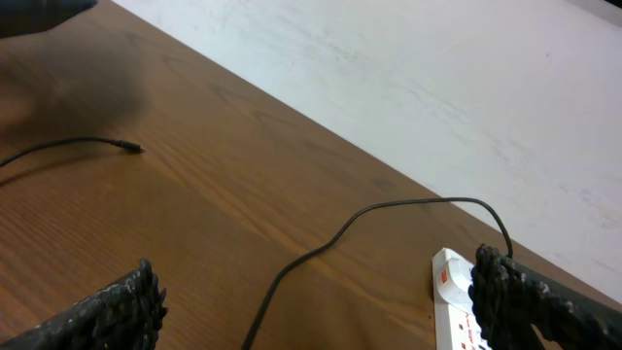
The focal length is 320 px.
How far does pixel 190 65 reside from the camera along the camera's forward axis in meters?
0.589

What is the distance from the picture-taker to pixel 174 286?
0.826ft

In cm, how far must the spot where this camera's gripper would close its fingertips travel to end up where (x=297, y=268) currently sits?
23.4

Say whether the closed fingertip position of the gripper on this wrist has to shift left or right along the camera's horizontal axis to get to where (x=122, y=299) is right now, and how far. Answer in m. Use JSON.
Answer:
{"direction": "left", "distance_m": 0.045}

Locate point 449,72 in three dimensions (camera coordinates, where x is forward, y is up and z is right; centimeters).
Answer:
(53.0, 17.0, 23.9)

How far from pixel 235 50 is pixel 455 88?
421 mm

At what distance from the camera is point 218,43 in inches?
25.15

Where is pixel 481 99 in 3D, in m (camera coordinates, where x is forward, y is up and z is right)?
(0.531, 0.125, 0.294)

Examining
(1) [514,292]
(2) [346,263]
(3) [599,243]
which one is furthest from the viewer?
(3) [599,243]

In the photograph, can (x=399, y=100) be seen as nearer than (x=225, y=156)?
No

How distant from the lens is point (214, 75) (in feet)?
1.985

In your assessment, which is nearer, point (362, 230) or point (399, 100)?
point (362, 230)

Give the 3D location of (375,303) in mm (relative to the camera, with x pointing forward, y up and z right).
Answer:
(327, -136, 70)

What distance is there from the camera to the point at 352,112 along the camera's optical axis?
609 millimetres

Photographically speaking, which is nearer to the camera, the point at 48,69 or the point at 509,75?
the point at 48,69

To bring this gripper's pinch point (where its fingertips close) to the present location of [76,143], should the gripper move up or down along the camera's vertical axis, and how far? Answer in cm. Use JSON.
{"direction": "up", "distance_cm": 6.6}

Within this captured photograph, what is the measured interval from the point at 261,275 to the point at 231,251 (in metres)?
0.037

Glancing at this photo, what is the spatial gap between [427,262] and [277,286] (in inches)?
8.97

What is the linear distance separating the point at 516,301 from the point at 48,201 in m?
0.327

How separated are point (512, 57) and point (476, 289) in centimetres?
52.9

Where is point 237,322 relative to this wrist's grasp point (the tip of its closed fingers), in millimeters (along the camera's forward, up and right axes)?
(156, -84, -56)

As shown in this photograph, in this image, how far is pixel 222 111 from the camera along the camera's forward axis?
50.9 cm

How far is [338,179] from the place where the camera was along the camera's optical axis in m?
0.494

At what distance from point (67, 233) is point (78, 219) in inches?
0.67

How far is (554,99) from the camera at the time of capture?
1.631 feet

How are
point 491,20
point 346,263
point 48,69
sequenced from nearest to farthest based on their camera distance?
point 346,263
point 48,69
point 491,20

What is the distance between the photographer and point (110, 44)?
52.6 cm
